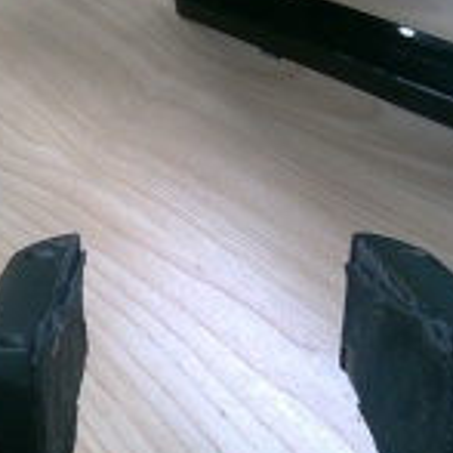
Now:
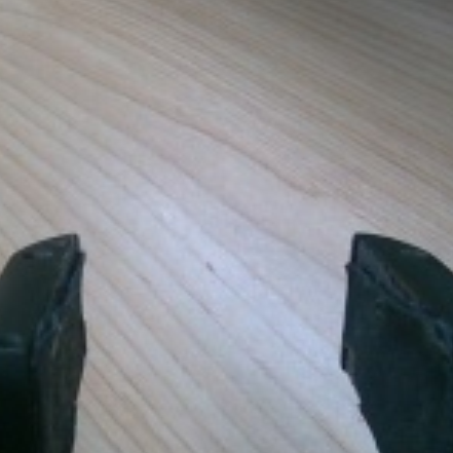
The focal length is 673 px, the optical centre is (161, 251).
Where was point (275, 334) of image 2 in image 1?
out of view
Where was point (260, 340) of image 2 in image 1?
out of view
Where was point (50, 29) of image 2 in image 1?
[87, 186]
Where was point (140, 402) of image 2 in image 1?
out of view
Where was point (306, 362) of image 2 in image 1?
out of view
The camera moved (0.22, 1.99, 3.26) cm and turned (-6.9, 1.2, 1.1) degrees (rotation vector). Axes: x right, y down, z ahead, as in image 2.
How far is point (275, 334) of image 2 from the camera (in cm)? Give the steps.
In image 1: out of view, so can't triangulate
Depth by eye ≈ 16.4 cm
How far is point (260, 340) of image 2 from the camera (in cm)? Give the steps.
In image 1: out of view, so can't triangulate
Depth by eye ≈ 16.4 cm
